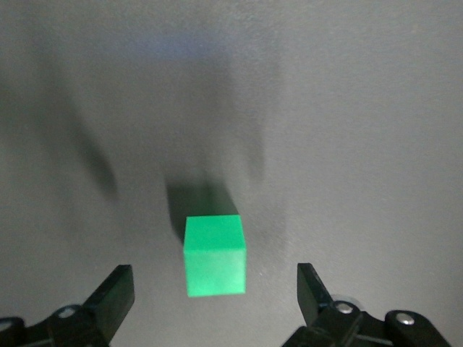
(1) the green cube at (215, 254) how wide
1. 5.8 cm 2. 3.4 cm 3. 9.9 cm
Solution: 2
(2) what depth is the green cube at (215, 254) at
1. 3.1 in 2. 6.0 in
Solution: 2
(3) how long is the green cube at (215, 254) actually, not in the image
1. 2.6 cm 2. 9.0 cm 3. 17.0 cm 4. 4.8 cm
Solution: 4
